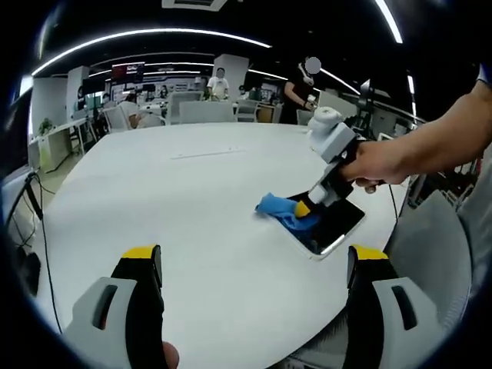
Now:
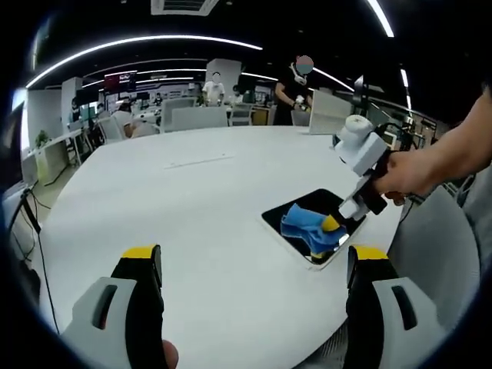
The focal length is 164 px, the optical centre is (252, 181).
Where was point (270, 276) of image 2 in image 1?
[270, 266]
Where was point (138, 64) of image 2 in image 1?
[146, 56]
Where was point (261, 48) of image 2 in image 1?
[270, 46]
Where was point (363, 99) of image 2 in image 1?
[368, 103]
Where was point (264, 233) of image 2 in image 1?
[266, 225]
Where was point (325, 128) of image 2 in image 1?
hidden
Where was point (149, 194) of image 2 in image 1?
[154, 183]
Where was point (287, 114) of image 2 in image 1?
[293, 113]
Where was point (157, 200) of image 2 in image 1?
[161, 188]
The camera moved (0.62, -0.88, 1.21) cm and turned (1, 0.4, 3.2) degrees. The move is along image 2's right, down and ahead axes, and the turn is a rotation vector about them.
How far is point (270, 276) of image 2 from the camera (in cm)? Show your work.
Match in image 1: (270, 266)
Lens distortion: too large to triangulate
Estimated depth: about 21.8 cm
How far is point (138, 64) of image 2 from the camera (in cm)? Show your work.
Match in image 1: (146, 56)
Lens distortion: too large to triangulate
Estimated depth: about 305.0 cm
